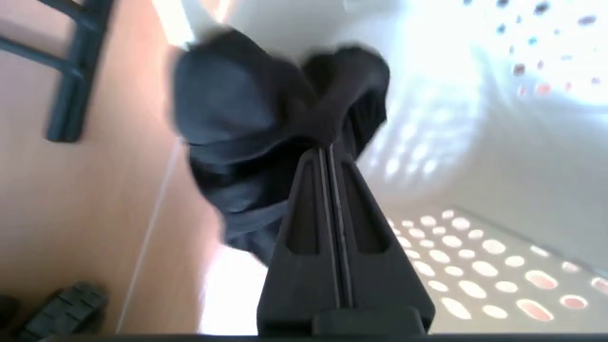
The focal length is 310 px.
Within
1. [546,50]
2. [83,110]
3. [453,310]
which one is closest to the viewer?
[453,310]

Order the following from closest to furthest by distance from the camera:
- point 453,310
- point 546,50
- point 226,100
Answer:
point 226,100 < point 453,310 < point 546,50

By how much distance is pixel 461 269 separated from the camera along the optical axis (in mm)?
322

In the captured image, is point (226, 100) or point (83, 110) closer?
point (226, 100)

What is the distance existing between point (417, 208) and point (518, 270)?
0.195m

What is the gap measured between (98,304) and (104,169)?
0.222m

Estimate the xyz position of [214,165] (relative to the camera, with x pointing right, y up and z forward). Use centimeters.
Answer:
(-5.4, 0.4, 18.5)

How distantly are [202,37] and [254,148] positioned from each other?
2.95 inches

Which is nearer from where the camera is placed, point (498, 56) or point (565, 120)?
point (565, 120)

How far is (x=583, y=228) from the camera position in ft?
0.970

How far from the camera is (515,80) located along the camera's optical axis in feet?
1.382

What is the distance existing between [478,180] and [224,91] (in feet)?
1.277

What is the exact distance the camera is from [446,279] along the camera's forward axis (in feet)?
0.989

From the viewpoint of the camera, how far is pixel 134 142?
524mm

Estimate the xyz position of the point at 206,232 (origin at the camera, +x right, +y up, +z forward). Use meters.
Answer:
(-0.172, -0.104, 0.543)

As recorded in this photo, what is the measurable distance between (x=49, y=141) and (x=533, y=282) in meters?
0.705

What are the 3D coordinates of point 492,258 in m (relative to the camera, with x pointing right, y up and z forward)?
(0.198, -0.091, 0.326)

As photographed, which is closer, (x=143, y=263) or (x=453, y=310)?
(x=453, y=310)

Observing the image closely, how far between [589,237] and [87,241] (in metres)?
0.705

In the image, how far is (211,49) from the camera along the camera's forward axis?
0.178m

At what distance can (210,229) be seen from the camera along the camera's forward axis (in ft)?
1.777

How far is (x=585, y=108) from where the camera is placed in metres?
0.335

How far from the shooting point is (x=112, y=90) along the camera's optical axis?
1.678 feet
